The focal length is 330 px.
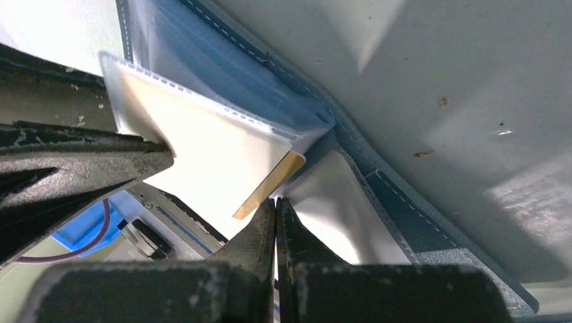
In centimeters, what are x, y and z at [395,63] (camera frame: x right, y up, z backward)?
(2.4, 2.1, -7.2)

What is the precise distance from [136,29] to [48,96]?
0.114 feet

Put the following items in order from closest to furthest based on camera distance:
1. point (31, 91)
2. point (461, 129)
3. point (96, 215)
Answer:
point (461, 129)
point (31, 91)
point (96, 215)

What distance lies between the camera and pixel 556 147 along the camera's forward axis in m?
0.064

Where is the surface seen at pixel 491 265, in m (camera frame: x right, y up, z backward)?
(0.060, -0.030, -0.095)

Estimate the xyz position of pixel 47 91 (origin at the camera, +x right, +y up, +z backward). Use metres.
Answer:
(-0.073, 0.021, -0.097)

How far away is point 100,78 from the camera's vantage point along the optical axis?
108 millimetres

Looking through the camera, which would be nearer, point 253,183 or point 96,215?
point 253,183

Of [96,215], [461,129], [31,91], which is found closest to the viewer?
[461,129]

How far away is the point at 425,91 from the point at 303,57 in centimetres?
3.2

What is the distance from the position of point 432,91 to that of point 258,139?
0.045 meters

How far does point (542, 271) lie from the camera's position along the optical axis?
0.288 ft

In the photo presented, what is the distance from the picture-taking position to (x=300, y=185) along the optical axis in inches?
4.81

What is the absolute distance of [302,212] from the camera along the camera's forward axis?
13.6cm

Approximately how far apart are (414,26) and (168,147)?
84 mm

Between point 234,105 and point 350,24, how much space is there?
3.6cm

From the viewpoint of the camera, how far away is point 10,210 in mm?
96

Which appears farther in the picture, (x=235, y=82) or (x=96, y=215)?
(x=96, y=215)

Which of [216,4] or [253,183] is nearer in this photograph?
[216,4]

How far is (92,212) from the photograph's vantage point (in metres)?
0.636

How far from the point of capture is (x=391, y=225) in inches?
4.16

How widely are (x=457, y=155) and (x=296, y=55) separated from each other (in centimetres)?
4.7

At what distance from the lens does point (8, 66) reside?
0.087 m
